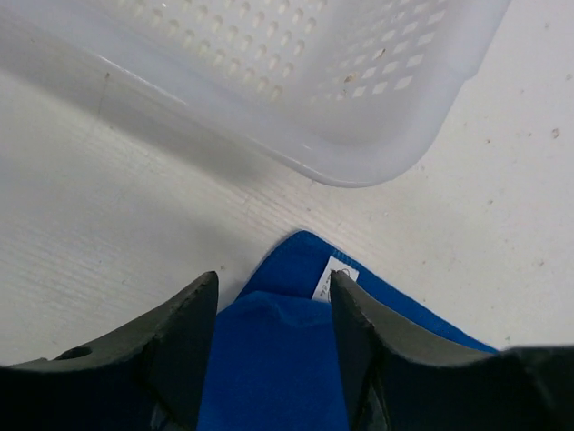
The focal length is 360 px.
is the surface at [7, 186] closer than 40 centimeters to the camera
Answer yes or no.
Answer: Yes
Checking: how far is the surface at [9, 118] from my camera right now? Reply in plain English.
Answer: About 18.2 centimeters.
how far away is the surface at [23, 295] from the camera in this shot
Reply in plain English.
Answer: That's 18.8 centimeters.
